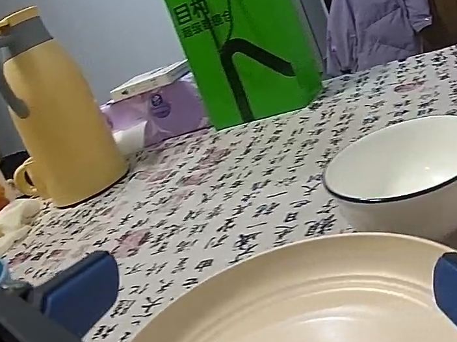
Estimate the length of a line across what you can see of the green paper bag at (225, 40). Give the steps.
True size ≈ 19.3 cm
Edge pixels: (186, 56), (297, 13)
Size in pixels = sqrt((297 - 186)^2 + (56 - 13)^2) = 119 px
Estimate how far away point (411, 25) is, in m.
1.278
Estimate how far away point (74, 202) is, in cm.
71.3
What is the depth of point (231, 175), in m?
0.580
